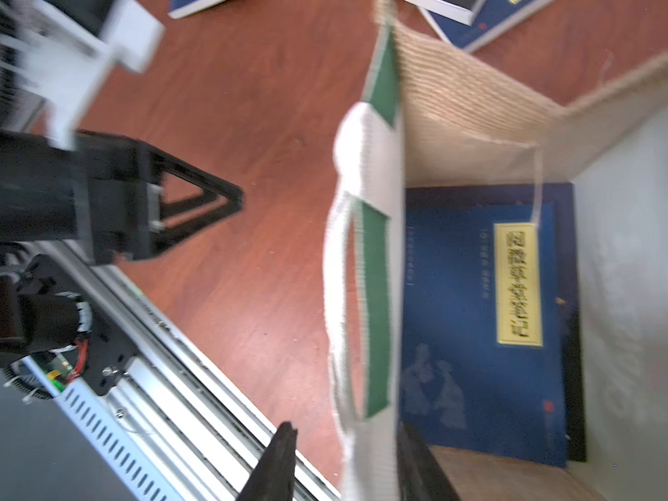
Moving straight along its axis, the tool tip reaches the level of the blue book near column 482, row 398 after 11.0 centimetres.
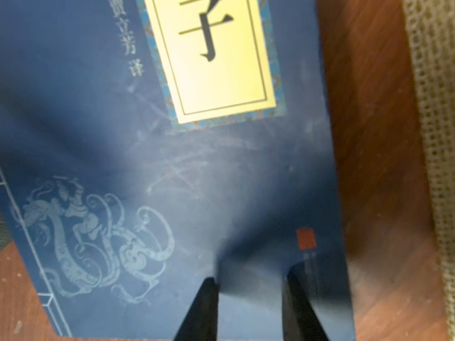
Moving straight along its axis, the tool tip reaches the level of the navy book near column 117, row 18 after 2.5 centimetres.
